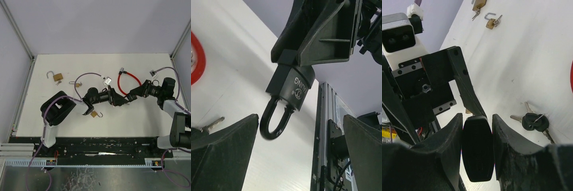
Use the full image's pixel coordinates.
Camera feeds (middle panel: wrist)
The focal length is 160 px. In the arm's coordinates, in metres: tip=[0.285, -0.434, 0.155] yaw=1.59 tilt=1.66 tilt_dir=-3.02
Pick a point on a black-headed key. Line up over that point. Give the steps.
Black-headed key: at (193, 131)
Where the gripper would land: (283, 127)
Offset right in the picture ~ -0.056 m
Offset up in the picture ~ 0.016 m (measured in the arm's xy plane; from this camera angle, the point appears below the landing spot)
Picture right, in the arm's axes = (cos(yaw), sin(yaw)) = (cos(1.59), sin(1.59)) = (-0.019, 1.000)
Picture up, in the arm's axes = (-sin(yaw), cos(yaw)) = (-1.000, -0.019)
Move = offset right * picture right + offset up * picture up = -0.056 * (-0.019, 1.000) + 0.016 * (-1.000, -0.019) = (-0.015, -0.056) m
Goal = tip + move = (0.285, -0.434) + (-0.015, -0.056) = (0.270, -0.490) m
Length of the move = sqrt((-0.015)**2 + (-0.056)**2) = 0.058 m
Lined up to begin with (within 0.02 m)? 0.058 >= 0.02, so no
